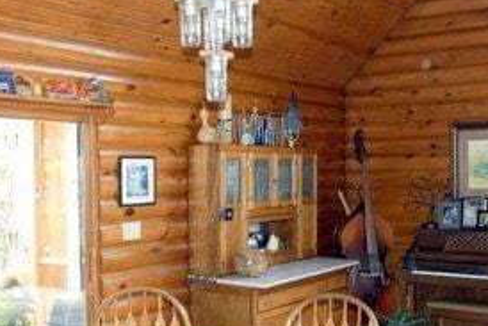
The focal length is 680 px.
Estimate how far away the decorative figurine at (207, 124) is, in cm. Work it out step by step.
Opposite edges: (205, 104), (205, 144)
Actual size ≈ 27.6 cm
Size in pixels = 144 - 104 = 40 px
Depth = focal length · actual size / size in pixels = 680 · 27.6 / 40 = 469.2 cm
